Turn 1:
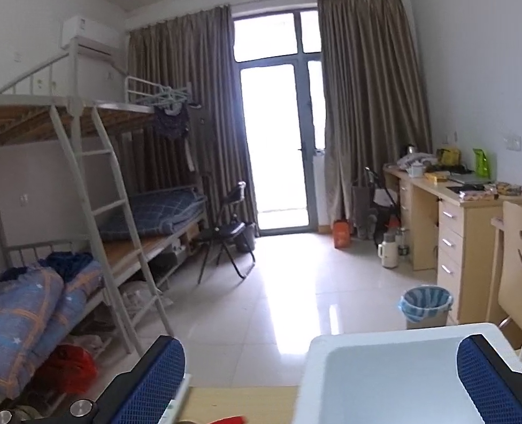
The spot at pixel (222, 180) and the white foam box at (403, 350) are 3.46 m apart.
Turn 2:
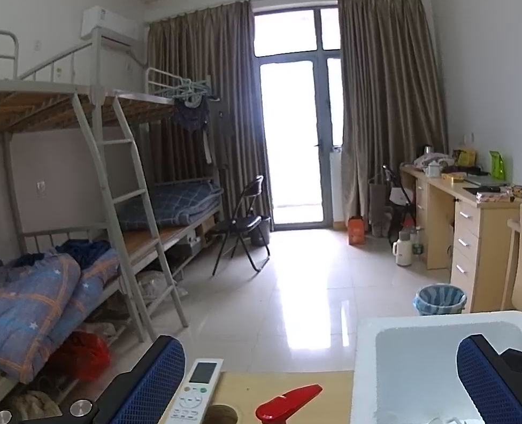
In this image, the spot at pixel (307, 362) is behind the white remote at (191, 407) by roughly 1.14 m.
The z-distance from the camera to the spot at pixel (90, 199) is 2.80 m.
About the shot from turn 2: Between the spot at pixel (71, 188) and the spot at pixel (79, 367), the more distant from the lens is the spot at pixel (71, 188).
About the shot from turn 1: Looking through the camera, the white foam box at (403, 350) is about 0.24 m away.
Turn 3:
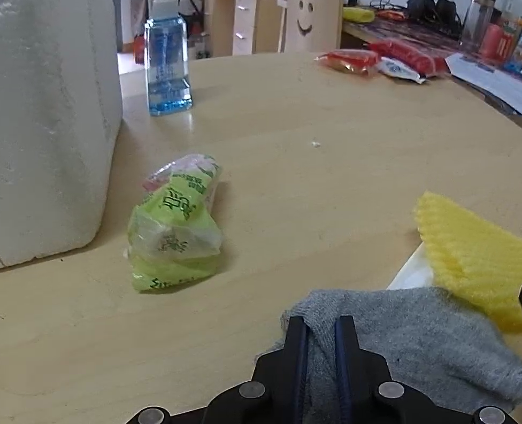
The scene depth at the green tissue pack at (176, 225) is 0.14 m.
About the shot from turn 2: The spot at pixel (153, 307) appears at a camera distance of 1.69 m.
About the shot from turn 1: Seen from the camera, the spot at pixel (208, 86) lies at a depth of 3.43 m.
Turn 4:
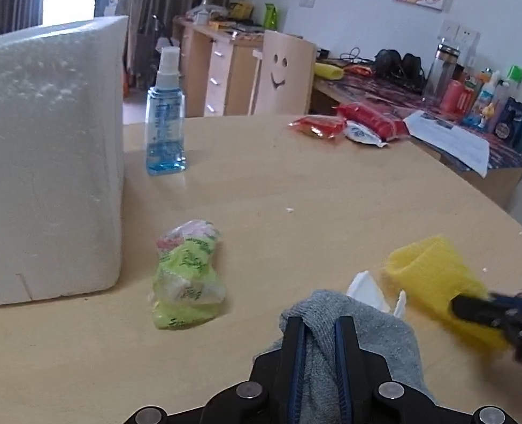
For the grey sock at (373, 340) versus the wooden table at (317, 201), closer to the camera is the grey sock.
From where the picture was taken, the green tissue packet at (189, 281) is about 0.18 m away.
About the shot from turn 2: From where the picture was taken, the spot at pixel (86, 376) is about 1.35 m away.
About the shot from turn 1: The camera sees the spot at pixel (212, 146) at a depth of 3.53 m.
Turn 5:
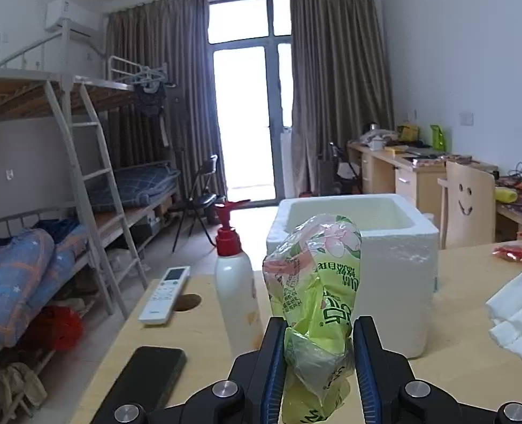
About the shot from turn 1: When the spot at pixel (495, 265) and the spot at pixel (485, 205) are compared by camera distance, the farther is the spot at pixel (485, 205).
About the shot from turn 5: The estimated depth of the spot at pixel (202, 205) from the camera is 2.89 m.
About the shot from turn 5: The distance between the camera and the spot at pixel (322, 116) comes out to 3.52 m.
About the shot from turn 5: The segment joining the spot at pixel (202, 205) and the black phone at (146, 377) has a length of 2.58 m.
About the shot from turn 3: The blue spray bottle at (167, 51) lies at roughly 0.25 m from the camera.
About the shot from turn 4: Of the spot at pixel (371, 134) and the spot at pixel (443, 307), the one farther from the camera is the spot at pixel (371, 134).
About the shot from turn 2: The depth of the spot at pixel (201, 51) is 3.44 m.
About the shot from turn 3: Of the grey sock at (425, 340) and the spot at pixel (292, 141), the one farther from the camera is the spot at pixel (292, 141).
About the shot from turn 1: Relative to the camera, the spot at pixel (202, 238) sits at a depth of 2.86 m.
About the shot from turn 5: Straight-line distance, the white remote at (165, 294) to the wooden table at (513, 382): 0.53 m.
